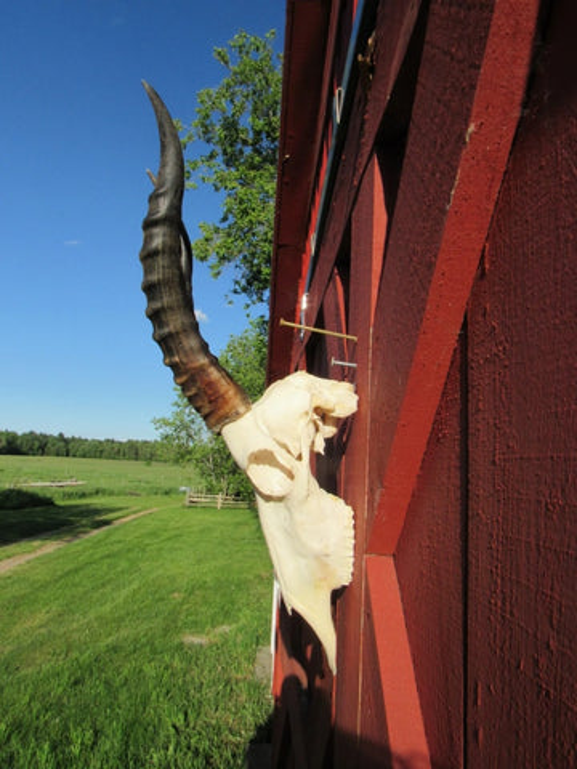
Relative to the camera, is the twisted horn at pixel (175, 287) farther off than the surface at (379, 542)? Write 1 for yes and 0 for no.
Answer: 1
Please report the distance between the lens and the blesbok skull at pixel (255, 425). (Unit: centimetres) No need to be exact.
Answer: 52 cm
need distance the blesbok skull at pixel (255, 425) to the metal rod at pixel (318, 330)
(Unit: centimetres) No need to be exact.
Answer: 11 cm
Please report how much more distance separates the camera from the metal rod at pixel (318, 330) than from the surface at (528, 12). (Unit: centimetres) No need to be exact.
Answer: 28 cm
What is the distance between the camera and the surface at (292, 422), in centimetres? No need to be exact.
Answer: 52 cm
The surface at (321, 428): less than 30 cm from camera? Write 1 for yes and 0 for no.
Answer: 0
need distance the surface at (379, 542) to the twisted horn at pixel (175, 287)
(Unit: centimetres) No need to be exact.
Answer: 29 cm
